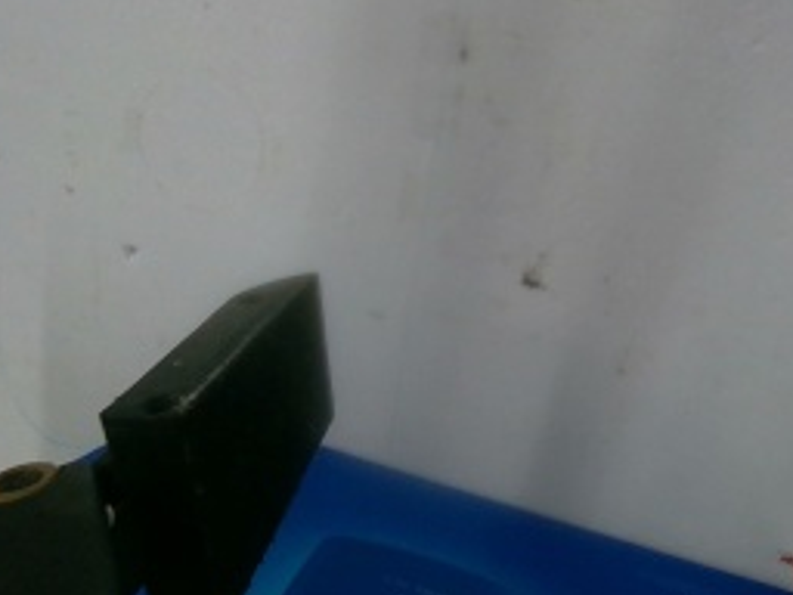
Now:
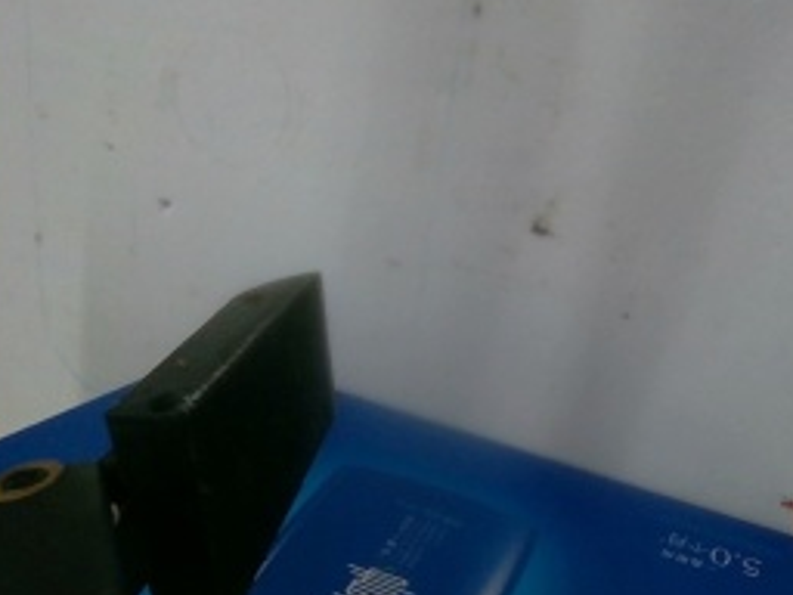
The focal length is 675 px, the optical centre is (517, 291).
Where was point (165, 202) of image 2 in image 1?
[131, 249]
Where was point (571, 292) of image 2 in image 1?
[563, 346]
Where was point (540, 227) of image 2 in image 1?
[530, 279]
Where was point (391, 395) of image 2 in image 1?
[375, 449]
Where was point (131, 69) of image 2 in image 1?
[92, 109]
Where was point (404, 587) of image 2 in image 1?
out of view
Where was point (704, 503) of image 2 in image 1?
[702, 559]
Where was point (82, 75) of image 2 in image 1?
[38, 115]
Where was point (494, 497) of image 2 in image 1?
[487, 566]
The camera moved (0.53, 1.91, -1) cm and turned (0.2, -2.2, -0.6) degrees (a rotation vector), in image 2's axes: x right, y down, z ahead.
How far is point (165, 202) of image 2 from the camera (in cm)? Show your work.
In image 1: (131, 249)
Lens distortion: small
Corrected for the turn = (131, 249) rotated by (-0.2, 2.2, 0.6) degrees = (165, 248)
Parallax in y = 248 - 202 = 46 px
Pixels from centre = 248 - 291 = -43 px
Depth = (focal length * move down - pixels from centre * move ahead) / parallax = (675 * 1.91 - (-43) * (-1)) / 46 = (1289.25 - 43) / 46 = 1246.25 / 46 = 27.1 cm
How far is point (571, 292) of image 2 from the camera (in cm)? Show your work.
In image 1: (563, 346)
Lens distortion: small
Corrected for the turn = (563, 346) rotated by (-0.2, 2.2, 0.6) degrees = (589, 349)
Parallax in y = 349 - 292 = 57 px
Pixels from centre = 349 - 291 = 58 px
Depth = (focal length * move down - pixels from centre * move ahead) / parallax = (675 * 1.91 - 58 * (-1)) / 57 = (1289.25 - (-58)) / 57 = 1347.25 / 57 = 23.6 cm
